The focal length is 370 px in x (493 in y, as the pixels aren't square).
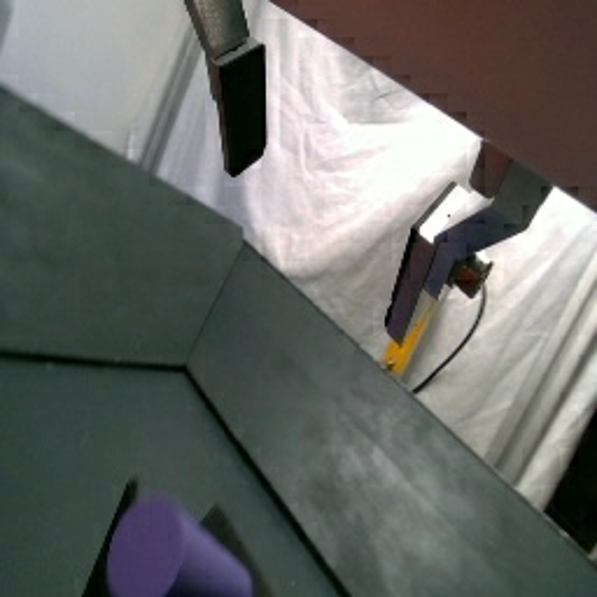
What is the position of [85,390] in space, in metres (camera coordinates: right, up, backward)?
(-0.215, -0.070, -0.377)

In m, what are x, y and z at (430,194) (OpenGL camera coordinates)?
(0.228, 0.131, -0.598)

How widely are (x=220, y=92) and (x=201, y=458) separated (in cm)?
32.3

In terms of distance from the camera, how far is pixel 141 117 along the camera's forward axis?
100.7 cm

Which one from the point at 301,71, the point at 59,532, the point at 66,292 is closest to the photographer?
the point at 59,532

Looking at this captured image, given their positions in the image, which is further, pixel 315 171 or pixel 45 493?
pixel 315 171

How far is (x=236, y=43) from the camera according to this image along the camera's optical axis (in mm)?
164

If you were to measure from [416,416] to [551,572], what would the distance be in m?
0.175

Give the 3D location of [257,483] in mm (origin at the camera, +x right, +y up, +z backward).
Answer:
(-40, -162, -431)

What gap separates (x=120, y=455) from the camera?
0.339m

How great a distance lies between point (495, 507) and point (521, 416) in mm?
118

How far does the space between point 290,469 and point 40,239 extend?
333 millimetres

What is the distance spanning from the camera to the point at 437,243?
144mm

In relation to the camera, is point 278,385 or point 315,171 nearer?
point 278,385

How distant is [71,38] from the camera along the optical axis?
0.840m

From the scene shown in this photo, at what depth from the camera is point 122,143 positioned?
39.07 inches

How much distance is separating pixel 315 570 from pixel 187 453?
164mm

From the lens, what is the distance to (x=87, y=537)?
0.263 m

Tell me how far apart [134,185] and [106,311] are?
138 millimetres

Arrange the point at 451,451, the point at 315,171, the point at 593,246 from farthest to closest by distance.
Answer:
the point at 315,171, the point at 593,246, the point at 451,451

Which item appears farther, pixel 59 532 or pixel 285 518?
pixel 285 518

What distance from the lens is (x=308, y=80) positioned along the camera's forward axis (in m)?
0.784

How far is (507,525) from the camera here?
0.397 metres
